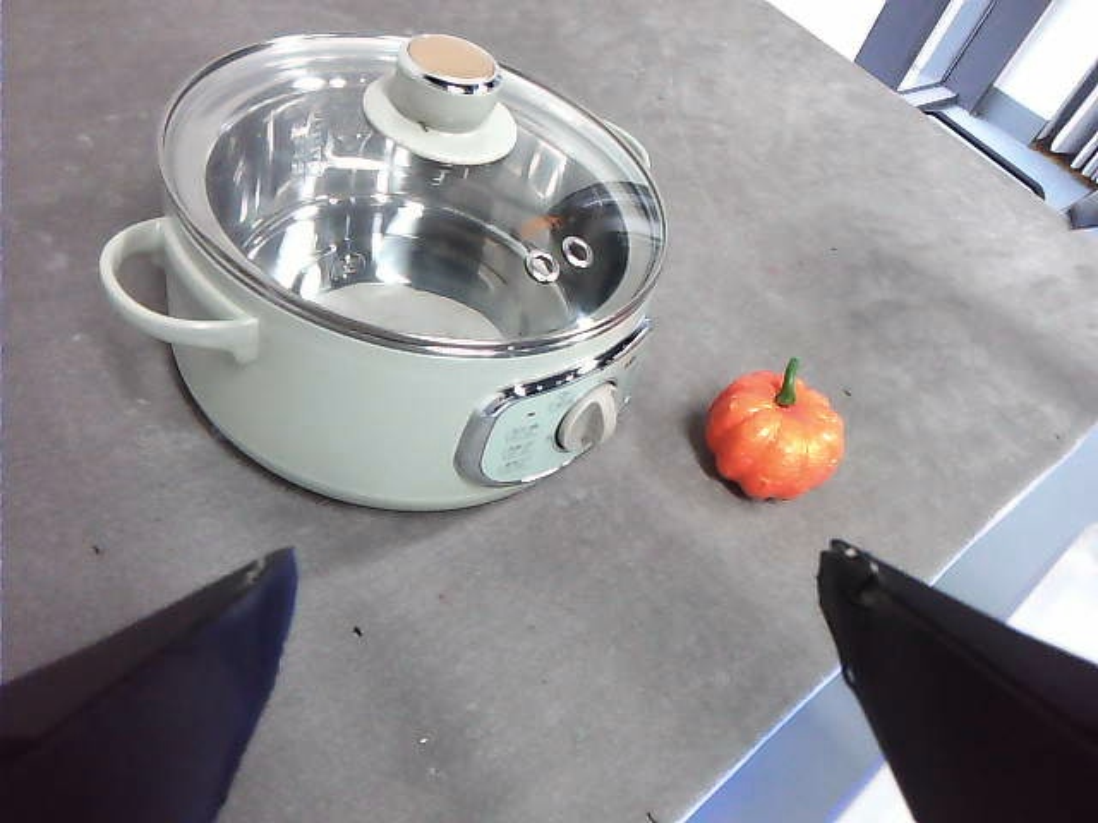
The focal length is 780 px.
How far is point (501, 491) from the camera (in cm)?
39.7
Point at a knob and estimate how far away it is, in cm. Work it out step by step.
Location: (589, 424)
Opposite edges: (564, 448), (615, 397)
Apparent span = √((615 - 564)² + (448 - 397)²) = 72 px
Actual span ≈ 3.5 cm
Depth = focal length · actual span / apparent span = 780 · 3.5 / 72 = 37.9 cm
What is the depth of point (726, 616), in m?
0.425
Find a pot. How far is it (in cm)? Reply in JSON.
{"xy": [405, 244], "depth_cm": 48.8}
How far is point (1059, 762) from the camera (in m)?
0.080
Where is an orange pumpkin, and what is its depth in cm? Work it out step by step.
Location: (772, 427)
Opposite edges: (734, 383), (812, 487)
Apparent span = √((812 - 734)² + (487 - 383)²) = 130 px
Actual span ≈ 7.7 cm
Depth = focal length · actual span / apparent span = 780 · 7.7 / 130 = 46.2 cm
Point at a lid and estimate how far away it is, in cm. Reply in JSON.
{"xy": [520, 252], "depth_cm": 47.7}
